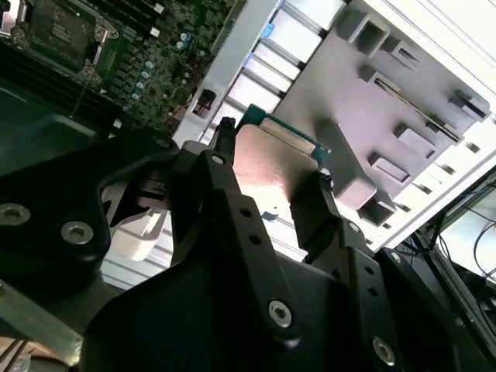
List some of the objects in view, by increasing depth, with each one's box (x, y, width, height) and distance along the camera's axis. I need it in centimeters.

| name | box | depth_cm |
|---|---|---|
| metal server chassis | [0, 118, 491, 254] | 6.9 |
| green circuit board | [0, 0, 244, 134] | 33.0 |

